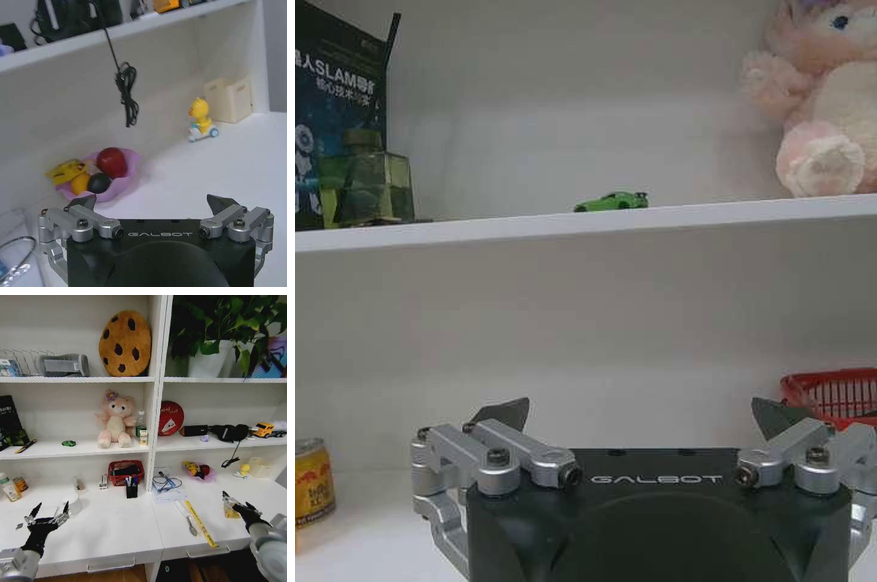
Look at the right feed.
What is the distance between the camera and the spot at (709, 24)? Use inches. ~24.5 in
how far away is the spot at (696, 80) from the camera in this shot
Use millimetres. ~631 mm
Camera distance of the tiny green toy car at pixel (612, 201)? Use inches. ~19.8 in
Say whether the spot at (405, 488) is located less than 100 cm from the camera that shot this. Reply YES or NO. YES
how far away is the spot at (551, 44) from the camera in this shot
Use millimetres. ~643 mm
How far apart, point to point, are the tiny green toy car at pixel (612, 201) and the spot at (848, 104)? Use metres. ~0.280 m
